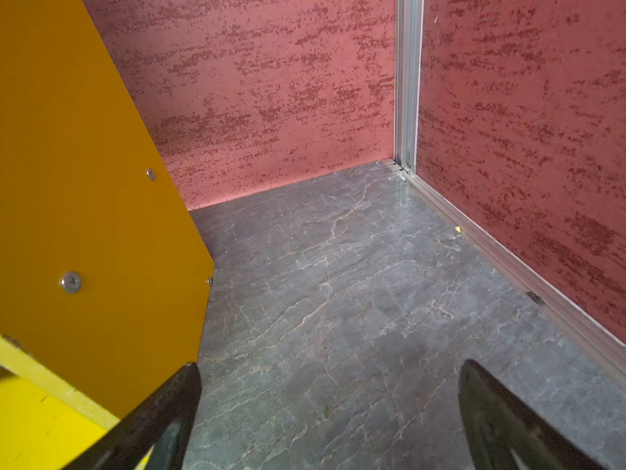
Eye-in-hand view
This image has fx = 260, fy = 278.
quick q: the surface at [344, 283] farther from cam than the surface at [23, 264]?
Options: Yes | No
Yes
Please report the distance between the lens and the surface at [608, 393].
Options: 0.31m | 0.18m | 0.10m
0.18m
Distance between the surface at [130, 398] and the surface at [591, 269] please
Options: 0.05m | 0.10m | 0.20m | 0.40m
0.40m
